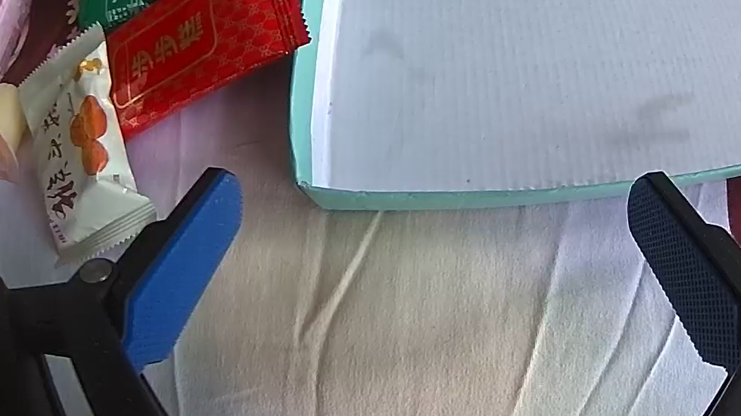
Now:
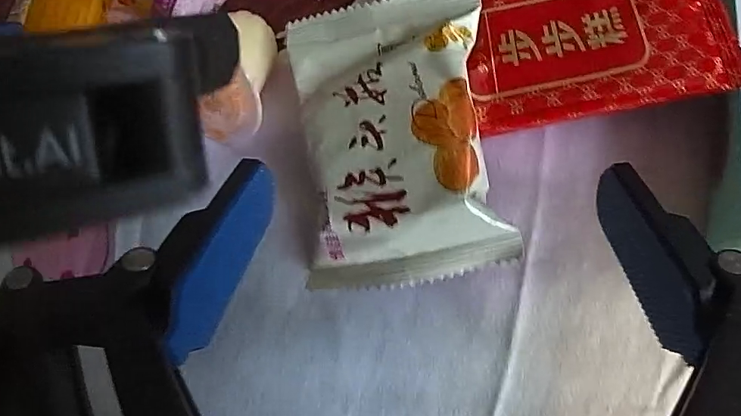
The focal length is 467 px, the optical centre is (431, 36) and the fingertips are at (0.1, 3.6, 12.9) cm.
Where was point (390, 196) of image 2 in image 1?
[67, 187]
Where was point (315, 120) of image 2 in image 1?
[36, 146]
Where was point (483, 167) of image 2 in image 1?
[118, 156]
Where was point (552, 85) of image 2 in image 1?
[157, 86]
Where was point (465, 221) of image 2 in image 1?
[108, 196]
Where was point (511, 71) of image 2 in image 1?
[137, 82]
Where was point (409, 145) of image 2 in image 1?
[71, 150]
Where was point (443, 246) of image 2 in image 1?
[112, 219]
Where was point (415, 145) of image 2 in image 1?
[73, 149]
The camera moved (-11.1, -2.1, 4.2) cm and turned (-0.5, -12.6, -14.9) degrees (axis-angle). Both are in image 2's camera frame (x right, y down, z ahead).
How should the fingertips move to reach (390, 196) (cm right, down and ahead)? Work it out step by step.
In image 1: (67, 187)
Lens distortion: too large to triangulate
Estimated depth ≈ 12.4 cm
Right of the camera ≈ -1.1 cm
Down from the camera ≈ 4.4 cm
Offset = (right, down, depth) − fingertips = (-1.1, 4.4, 12.4) − (0.1, 3.6, 12.9) = (-1.2, 0.8, -0.5) cm
Between the fingers? yes
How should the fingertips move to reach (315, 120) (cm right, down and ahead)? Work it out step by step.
In image 1: (36, 146)
Lens distortion: too large to triangulate
Estimated depth ≈ 14.1 cm
Right of the camera = (x − centre x) × depth / focal length = (315 − 431) × 14.1 / 467 = -3.5 cm
Down from the camera = (y − centre y) × depth / focal length = (120 − 36) × 14.1 / 467 = 2.5 cm
Offset = (right, down, depth) − fingertips = (-3.5, 2.5, 14.1) − (0.1, 3.6, 12.9) = (-3.6, -1.1, 1.2) cm
Between the fingers? maybe
